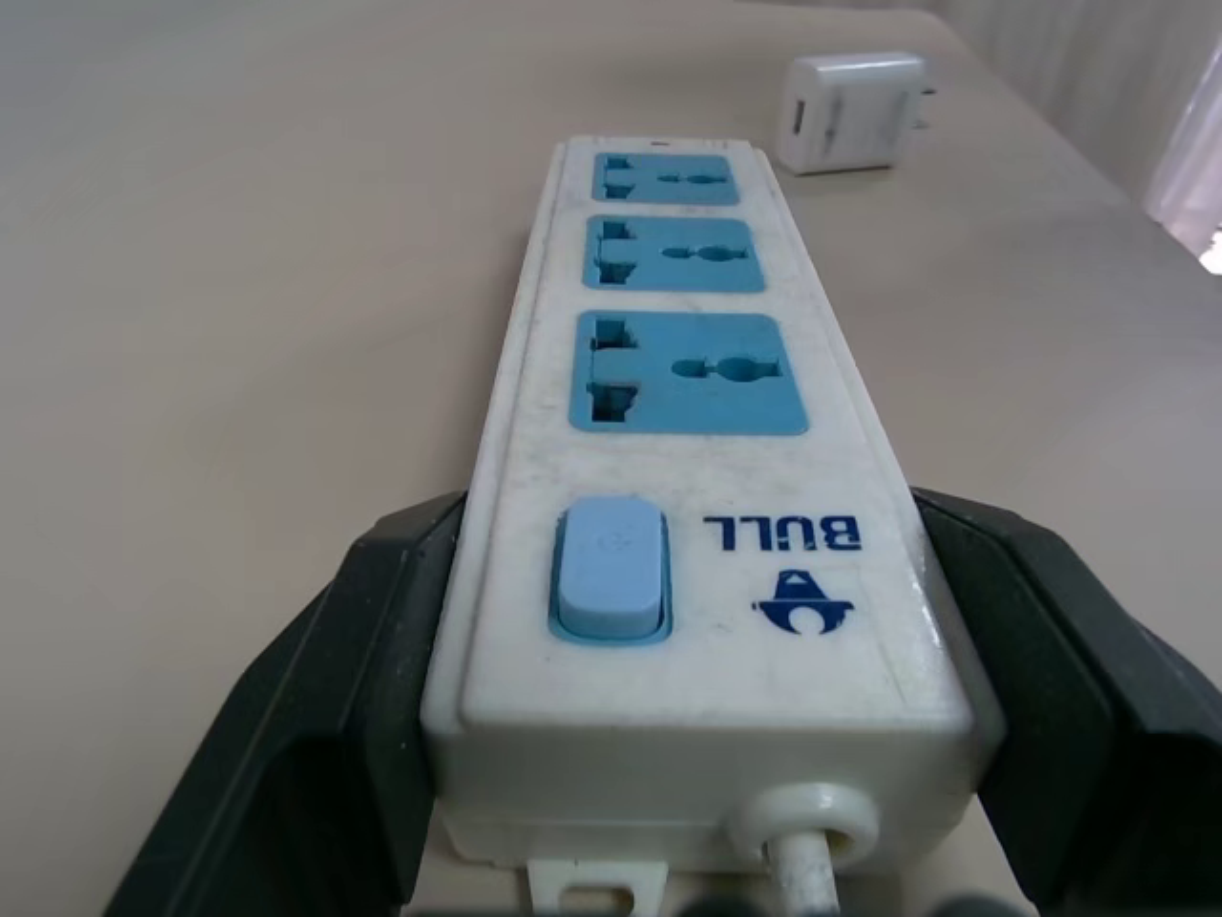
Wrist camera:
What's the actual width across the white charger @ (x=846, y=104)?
roughly 4.4 cm
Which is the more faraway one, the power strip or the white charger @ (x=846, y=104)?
the white charger
